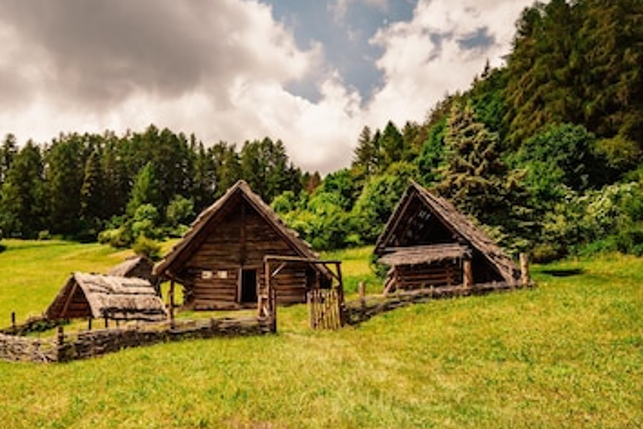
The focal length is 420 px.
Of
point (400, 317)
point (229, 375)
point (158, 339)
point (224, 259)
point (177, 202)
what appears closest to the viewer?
point (229, 375)

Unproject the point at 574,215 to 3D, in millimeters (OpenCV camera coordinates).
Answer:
(17094, 349, 34848)

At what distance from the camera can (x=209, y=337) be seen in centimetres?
1541

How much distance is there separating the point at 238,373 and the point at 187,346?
4.15 metres

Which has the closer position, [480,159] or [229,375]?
[229,375]

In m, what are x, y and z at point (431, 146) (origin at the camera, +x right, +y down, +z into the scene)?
(13.21, -8.60, 60.87)

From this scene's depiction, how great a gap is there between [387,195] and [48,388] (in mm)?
46265

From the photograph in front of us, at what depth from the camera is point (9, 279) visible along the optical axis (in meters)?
36.9

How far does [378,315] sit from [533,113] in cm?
4387

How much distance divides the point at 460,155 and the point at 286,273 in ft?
46.8

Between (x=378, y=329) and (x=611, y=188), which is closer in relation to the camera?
(x=378, y=329)

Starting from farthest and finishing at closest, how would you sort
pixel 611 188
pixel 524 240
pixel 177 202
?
pixel 177 202, pixel 611 188, pixel 524 240

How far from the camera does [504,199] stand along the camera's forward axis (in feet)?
98.1

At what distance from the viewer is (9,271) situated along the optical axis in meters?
39.7

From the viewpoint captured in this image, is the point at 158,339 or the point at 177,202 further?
the point at 177,202

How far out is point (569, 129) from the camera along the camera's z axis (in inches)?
1711

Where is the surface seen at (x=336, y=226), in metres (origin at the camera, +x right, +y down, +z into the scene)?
(1.11, 1.73, 54.31)

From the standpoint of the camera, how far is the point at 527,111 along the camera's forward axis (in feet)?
183

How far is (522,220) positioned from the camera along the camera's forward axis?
3010cm

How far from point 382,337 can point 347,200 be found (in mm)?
49934

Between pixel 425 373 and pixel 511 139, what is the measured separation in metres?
49.7

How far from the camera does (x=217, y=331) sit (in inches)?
611

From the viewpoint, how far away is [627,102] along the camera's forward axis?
4900 centimetres
